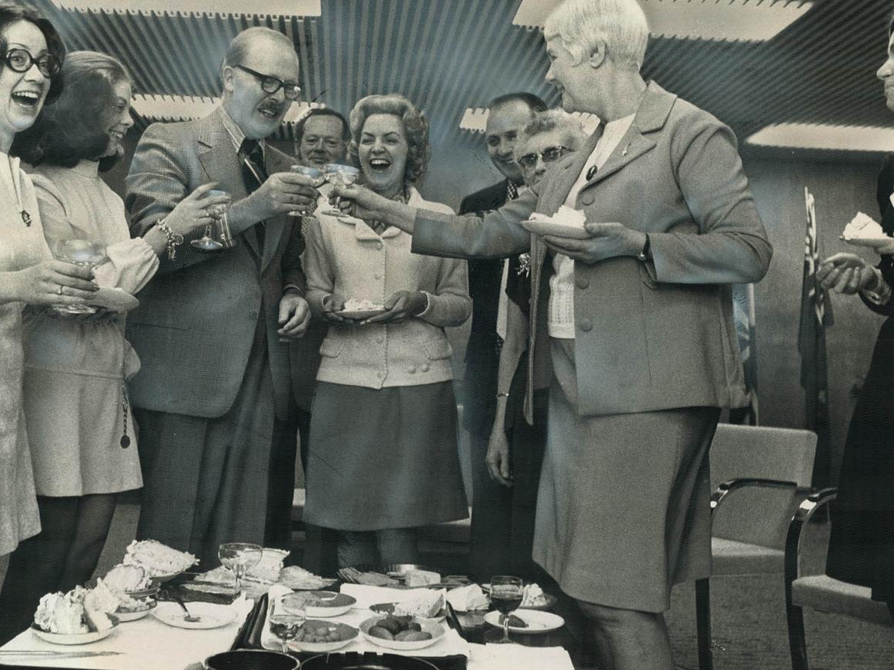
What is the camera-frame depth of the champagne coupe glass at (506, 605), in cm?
191.7
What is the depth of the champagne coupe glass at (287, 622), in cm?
167.7
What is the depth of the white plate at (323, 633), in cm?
160.7
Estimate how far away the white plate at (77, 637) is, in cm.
158.6
